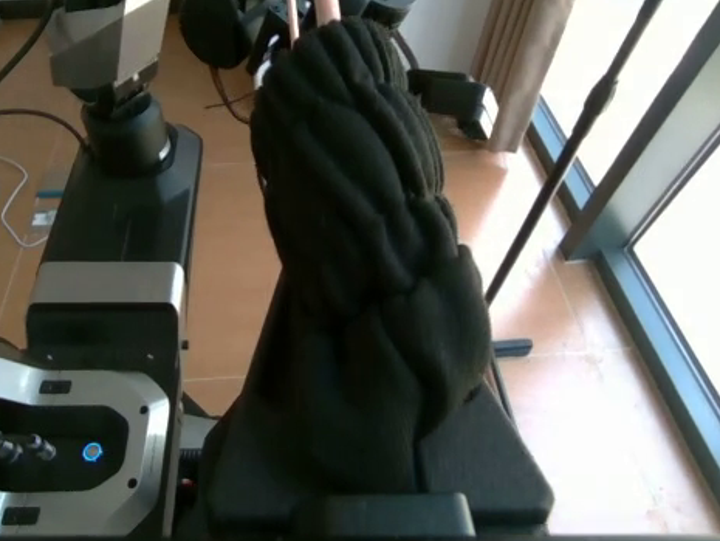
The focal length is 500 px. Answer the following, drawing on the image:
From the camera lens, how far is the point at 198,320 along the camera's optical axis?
136.1 cm

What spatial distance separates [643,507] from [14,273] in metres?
1.782

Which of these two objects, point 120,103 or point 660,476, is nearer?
point 120,103

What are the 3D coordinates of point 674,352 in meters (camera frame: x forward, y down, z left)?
(1.416, 0.219, -0.832)

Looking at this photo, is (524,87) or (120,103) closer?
(120,103)

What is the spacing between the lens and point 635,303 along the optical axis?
150.4cm

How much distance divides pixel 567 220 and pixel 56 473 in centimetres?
167.8

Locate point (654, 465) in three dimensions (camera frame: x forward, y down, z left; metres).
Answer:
(1.276, 0.471, -0.705)

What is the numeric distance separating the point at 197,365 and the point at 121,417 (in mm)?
901

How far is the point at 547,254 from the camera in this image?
1.645m

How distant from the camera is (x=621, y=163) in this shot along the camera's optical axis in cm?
137.1

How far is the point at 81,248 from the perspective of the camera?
496mm

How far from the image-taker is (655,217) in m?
1.516

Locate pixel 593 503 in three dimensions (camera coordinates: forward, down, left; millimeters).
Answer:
(1211, 537, -537)

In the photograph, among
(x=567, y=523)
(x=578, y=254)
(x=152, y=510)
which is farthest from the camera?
(x=578, y=254)

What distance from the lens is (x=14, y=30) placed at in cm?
218.6

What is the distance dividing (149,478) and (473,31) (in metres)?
1.828

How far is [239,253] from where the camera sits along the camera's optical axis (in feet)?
5.010

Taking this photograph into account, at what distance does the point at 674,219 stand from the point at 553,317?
427 mm

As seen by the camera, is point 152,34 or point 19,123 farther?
point 19,123

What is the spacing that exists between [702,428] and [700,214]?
1.798 feet

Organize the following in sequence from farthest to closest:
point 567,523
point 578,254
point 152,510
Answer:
point 578,254 → point 567,523 → point 152,510

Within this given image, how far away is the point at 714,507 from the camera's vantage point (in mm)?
1230
